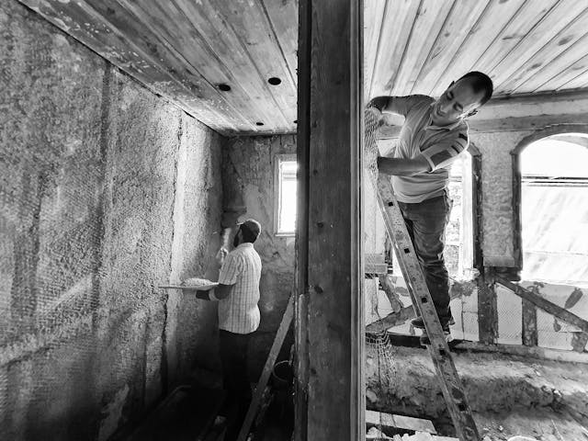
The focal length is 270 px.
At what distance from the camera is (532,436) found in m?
2.26

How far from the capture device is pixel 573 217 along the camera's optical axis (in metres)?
4.81

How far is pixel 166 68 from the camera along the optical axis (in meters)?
2.09

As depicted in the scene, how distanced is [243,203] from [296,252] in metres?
3.19

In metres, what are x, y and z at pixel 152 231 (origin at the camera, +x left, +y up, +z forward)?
(1.36, -0.10, 2.57)

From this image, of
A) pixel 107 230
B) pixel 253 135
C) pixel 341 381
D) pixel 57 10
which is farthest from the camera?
pixel 253 135

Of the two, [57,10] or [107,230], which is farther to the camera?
[107,230]

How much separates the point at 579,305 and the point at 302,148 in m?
3.86

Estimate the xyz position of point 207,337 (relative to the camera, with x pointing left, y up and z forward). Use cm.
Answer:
(118, -159, 362)

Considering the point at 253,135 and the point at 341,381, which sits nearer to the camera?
the point at 341,381

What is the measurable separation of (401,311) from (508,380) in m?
1.38

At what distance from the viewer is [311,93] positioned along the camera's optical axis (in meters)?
0.73

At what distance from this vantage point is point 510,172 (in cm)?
292

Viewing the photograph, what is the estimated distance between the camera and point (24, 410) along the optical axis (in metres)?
1.58

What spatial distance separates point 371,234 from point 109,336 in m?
2.83

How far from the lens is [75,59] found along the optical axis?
177cm

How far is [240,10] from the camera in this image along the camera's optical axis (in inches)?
59.5

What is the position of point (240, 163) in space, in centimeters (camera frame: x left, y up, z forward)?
(77, 81, 380)

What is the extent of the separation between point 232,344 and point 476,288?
2726 millimetres

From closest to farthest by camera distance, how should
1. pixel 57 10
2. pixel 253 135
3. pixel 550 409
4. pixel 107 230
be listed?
pixel 57 10, pixel 107 230, pixel 550 409, pixel 253 135

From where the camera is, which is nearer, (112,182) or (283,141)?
(112,182)

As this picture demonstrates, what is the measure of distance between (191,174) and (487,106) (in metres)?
3.40

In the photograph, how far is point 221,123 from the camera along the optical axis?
10.9ft
